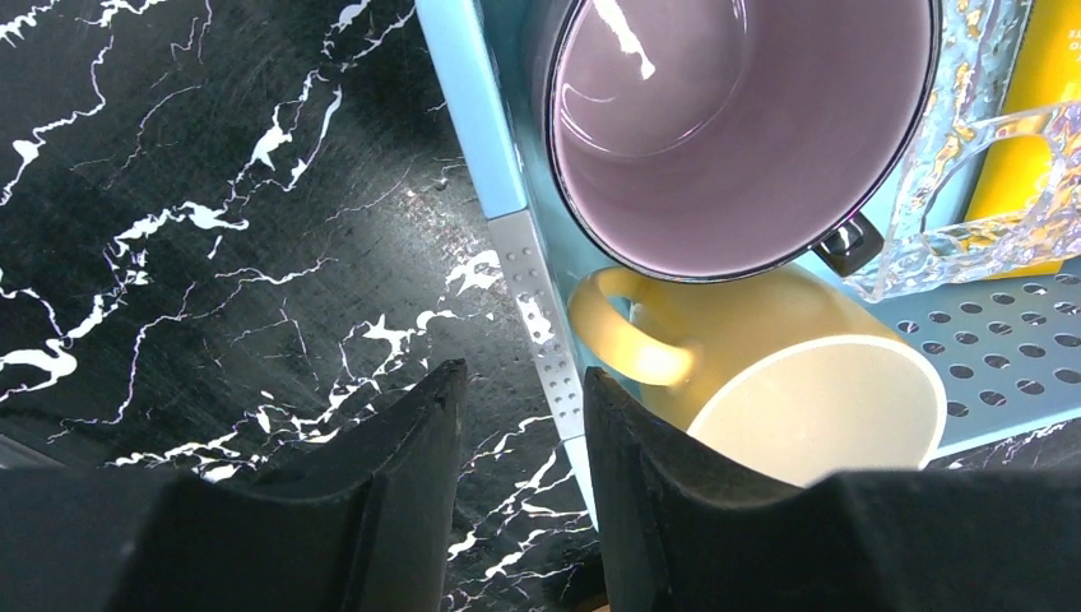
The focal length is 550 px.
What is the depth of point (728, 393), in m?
0.146
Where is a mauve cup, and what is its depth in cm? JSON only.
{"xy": [729, 109], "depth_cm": 19.2}
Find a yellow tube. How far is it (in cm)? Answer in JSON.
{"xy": [1045, 83], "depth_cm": 20.2}
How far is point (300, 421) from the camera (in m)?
0.261
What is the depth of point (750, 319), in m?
0.155
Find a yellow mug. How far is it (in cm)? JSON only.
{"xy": [771, 369], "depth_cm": 14.5}
